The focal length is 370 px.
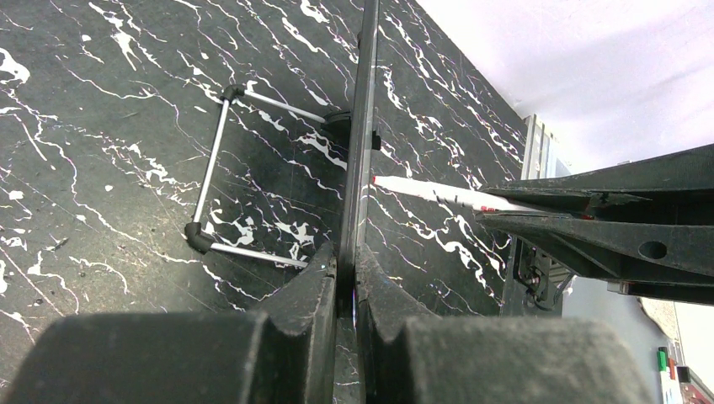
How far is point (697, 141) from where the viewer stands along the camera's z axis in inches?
25.41

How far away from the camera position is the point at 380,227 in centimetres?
38.9

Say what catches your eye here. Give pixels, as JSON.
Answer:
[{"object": "thin wire stand", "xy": [211, 162]}]

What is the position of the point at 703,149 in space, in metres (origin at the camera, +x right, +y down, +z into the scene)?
(0.151, -0.024, 0.154)

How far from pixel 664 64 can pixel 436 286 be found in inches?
21.33

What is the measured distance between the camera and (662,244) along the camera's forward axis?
15.7 centimetres

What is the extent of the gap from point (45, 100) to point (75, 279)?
0.127m

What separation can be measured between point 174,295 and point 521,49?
2.172 ft

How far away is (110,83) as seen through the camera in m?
0.278

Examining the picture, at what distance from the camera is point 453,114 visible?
1.823ft

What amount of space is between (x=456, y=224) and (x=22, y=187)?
0.420 meters

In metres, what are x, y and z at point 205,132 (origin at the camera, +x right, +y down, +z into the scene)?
(-0.124, -0.062, 0.309)

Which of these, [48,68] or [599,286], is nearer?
[48,68]

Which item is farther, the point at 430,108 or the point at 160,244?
the point at 430,108

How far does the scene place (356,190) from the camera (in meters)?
0.127

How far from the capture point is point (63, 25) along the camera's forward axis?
0.272 meters

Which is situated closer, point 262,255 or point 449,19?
point 262,255

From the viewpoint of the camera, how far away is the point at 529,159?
0.653 meters
